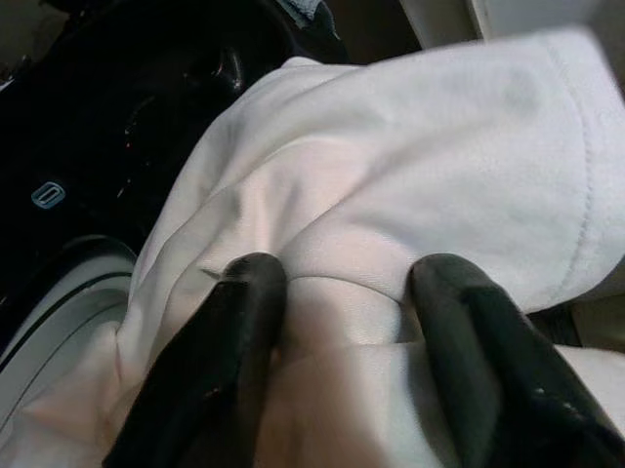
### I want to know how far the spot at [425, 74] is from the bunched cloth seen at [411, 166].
Around 3.0 cm.

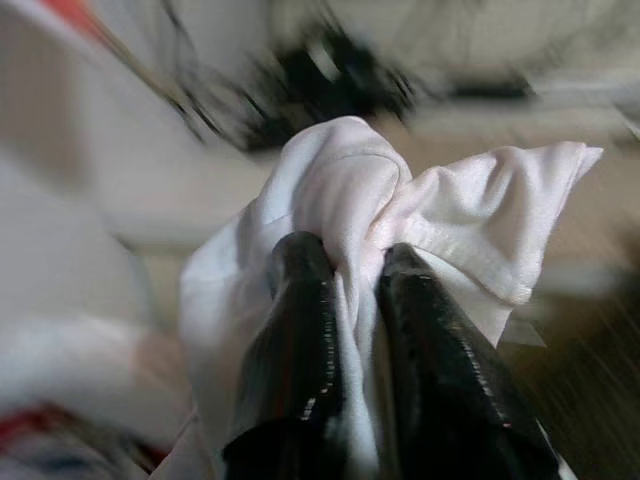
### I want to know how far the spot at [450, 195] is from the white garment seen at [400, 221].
Around 1.6 cm.

